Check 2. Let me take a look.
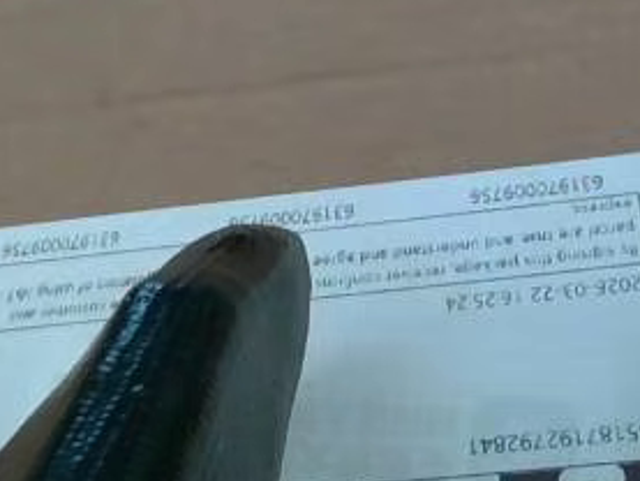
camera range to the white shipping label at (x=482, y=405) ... 0.12 meters
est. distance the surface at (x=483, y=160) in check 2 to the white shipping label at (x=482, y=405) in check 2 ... 0.04 meters
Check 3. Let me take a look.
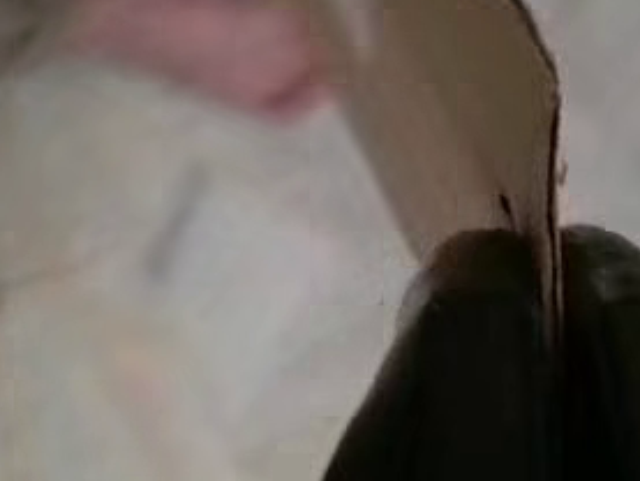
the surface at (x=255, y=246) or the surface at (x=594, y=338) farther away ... the surface at (x=255, y=246)
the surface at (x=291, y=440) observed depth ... 0.72 meters
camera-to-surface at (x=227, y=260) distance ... 0.75 meters
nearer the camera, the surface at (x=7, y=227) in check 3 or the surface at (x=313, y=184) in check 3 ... the surface at (x=313, y=184) in check 3
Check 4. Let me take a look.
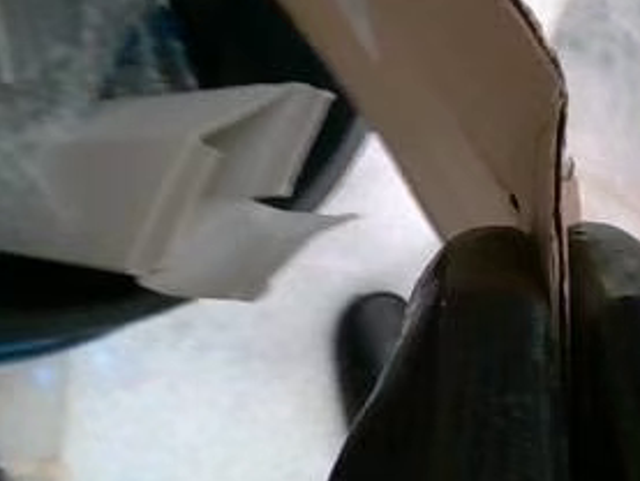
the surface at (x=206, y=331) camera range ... 0.65 meters
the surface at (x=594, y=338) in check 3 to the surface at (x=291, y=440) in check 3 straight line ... 0.67 meters
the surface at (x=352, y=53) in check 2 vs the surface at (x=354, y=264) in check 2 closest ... the surface at (x=354, y=264) in check 2
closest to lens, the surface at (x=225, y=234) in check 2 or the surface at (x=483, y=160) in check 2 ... the surface at (x=225, y=234) in check 2
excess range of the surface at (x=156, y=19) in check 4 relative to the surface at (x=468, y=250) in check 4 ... 0.50 meters
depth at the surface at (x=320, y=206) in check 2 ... 0.14 meters
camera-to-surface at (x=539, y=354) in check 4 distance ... 0.07 meters
